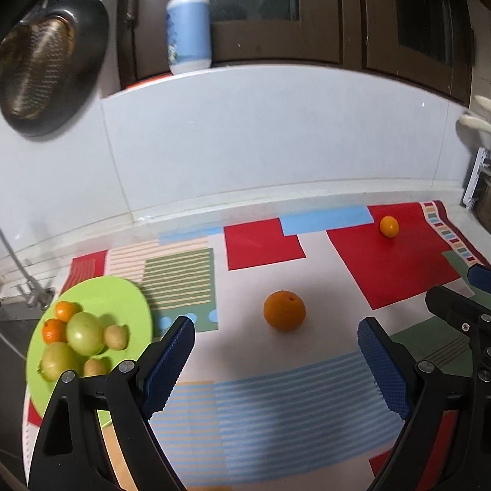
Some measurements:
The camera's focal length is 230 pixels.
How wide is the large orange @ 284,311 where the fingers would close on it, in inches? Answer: Close to 1.7 inches.
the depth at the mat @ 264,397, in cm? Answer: It's 17.7 centimeters away.
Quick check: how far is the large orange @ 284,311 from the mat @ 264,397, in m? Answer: Approximately 0.083 meters.
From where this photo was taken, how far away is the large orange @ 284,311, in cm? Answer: It's 21.2 centimeters away.
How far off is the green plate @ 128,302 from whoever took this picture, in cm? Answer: 23.4 centimeters or so.
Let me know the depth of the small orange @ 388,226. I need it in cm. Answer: Approximately 32.6 centimeters.
